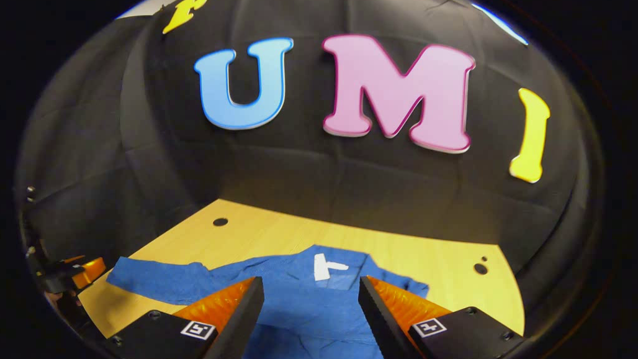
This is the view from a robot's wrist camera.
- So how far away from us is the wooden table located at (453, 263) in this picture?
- ~43.0 cm
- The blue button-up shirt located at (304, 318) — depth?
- ~26.4 cm
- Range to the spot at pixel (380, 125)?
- ~44.2 cm
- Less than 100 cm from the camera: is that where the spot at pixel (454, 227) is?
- yes
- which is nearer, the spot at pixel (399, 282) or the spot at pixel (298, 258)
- the spot at pixel (399, 282)
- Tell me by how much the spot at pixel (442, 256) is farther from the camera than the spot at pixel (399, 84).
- ~8.5 cm
